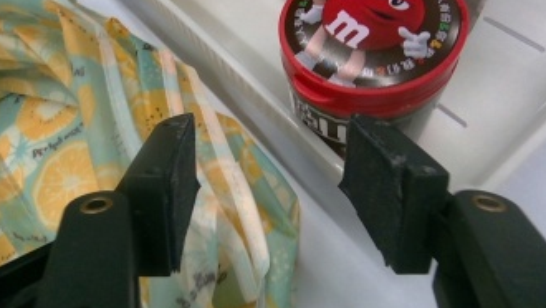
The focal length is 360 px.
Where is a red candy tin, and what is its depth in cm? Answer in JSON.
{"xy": [374, 22], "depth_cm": 12.4}
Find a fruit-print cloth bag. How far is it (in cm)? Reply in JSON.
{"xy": [40, 93], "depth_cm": 23.3}
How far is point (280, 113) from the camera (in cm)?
16.1
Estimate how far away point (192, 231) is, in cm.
12.5
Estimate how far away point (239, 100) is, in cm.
21.2
